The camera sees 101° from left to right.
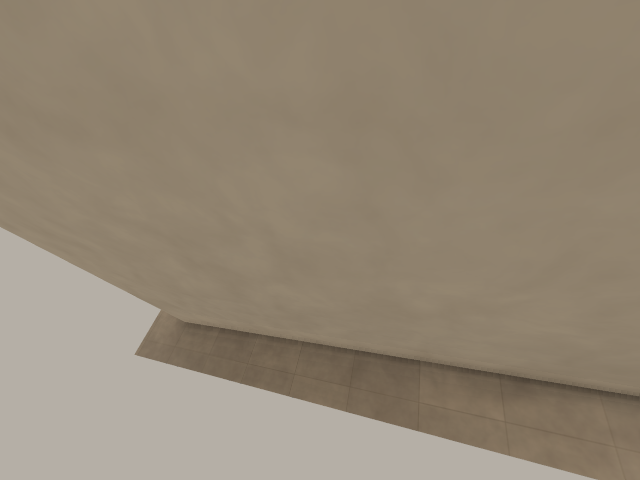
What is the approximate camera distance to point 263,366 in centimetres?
215.9

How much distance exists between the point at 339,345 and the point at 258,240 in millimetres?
1337

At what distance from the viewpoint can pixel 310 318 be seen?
5.303 feet

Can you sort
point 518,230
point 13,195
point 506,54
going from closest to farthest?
point 506,54 < point 518,230 < point 13,195

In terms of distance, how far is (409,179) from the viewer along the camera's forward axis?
23.39 inches

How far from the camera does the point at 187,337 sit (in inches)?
103.00

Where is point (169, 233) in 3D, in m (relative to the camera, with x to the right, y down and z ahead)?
(-0.637, -0.028, 1.118)

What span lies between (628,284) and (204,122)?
45.38 inches

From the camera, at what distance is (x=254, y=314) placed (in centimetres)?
185.3

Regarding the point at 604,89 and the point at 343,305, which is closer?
the point at 604,89

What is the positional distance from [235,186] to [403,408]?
1.703 metres

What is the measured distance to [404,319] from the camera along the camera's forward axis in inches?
50.00

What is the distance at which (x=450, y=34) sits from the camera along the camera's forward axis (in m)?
0.374

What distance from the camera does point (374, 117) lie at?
0.497 m

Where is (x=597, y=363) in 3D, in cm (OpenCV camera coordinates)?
(120.9, 53.8, 115.2)

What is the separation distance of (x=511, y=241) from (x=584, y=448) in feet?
4.829

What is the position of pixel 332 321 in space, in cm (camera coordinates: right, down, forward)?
(7.4, 48.1, 156.1)

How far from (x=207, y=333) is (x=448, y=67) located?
276.9cm

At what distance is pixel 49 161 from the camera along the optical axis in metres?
0.888

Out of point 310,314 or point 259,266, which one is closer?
point 259,266

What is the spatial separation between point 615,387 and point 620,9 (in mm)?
1831

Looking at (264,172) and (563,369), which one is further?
(563,369)

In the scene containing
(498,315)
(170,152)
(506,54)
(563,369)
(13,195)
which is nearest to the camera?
(506,54)
